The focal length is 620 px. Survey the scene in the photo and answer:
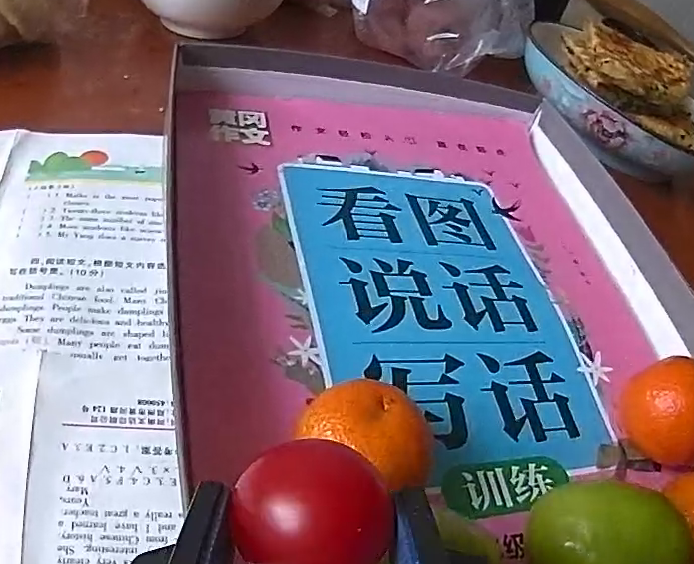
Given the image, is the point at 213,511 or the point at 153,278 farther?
the point at 153,278

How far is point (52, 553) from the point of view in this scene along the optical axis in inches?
5.87

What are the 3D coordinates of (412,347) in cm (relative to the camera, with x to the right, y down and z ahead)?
(2.5, 2.4, 22.8)

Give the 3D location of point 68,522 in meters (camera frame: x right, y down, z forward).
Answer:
(-0.081, 0.069, 0.157)

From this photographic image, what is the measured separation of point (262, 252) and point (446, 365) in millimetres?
84

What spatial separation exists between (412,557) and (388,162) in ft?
0.804

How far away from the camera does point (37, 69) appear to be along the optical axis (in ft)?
1.055

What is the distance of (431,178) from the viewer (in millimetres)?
316

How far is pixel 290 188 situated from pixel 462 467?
147mm

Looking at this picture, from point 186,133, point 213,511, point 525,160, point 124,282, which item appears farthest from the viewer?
point 525,160

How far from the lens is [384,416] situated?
16.4cm

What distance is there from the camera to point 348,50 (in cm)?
42.9

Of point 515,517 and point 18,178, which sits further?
point 18,178

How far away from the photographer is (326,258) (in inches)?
9.83

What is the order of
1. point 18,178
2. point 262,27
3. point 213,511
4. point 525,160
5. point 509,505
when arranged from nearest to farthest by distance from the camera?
point 213,511 < point 509,505 < point 18,178 < point 525,160 < point 262,27

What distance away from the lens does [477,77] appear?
463 millimetres

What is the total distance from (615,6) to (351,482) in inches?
50.37

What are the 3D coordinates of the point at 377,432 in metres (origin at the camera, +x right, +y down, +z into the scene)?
(0.008, 0.040, 0.160)

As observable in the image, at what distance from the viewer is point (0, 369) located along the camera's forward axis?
185mm

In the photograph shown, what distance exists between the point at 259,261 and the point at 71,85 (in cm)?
18.1

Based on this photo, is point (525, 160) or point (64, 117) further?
point (525, 160)

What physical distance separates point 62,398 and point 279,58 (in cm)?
21.1

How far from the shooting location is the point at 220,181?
26.6 centimetres
